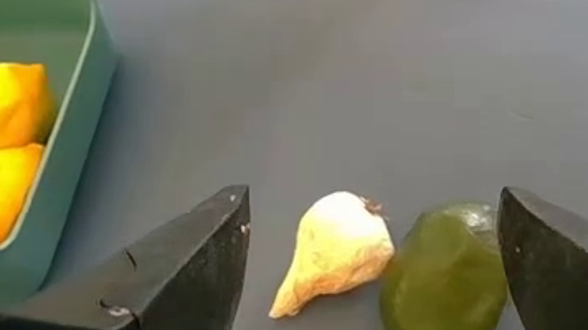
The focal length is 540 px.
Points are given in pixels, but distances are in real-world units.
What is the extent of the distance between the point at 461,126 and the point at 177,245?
236 millimetres

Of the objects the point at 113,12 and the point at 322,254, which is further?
the point at 113,12

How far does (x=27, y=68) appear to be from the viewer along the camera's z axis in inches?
11.70

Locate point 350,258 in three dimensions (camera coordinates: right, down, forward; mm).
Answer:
(25, 40, 233)

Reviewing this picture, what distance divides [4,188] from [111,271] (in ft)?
0.72

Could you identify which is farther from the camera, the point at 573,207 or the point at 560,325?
the point at 573,207

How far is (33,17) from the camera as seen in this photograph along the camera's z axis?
34.4 cm

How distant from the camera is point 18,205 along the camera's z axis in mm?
262

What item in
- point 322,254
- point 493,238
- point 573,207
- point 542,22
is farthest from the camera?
point 542,22

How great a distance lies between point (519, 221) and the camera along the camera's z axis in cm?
9.3

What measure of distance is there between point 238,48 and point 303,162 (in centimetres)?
9.1

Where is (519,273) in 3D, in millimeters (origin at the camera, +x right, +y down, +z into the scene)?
(40, 19, 94)

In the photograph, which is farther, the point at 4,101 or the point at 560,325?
the point at 4,101

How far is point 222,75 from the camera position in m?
0.33

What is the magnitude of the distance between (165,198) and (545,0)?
0.25 metres

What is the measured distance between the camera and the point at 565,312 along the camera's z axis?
79mm

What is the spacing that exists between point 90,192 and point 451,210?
195mm

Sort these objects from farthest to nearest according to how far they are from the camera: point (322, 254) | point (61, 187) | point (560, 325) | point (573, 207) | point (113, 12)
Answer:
1. point (113, 12)
2. point (61, 187)
3. point (573, 207)
4. point (322, 254)
5. point (560, 325)

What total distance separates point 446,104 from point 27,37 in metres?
0.27

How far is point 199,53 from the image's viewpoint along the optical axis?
1.096 ft

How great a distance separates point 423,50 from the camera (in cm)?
31.1

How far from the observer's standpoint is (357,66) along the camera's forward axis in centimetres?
31.3

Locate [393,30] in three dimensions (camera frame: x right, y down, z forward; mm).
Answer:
(62, -83, 320)
